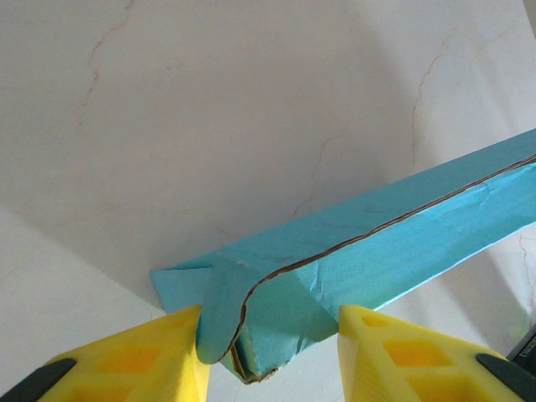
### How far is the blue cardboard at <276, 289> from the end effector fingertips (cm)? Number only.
1.5

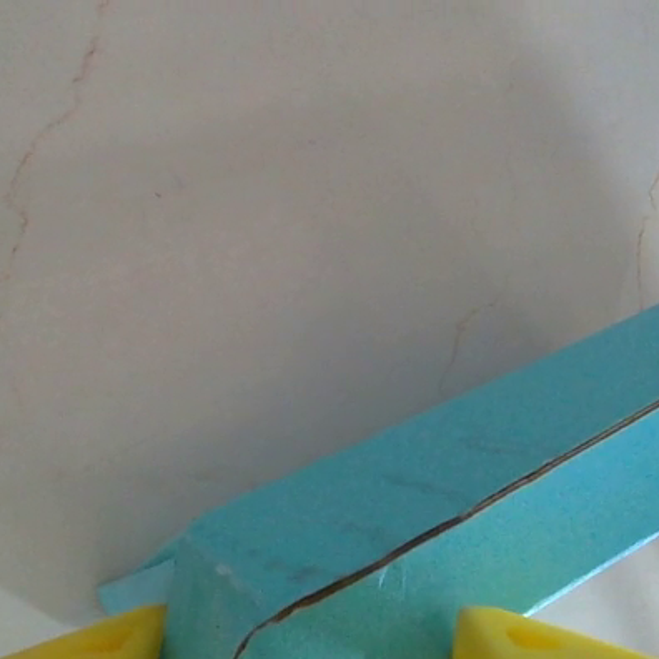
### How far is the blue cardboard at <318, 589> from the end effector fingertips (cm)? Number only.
2.1

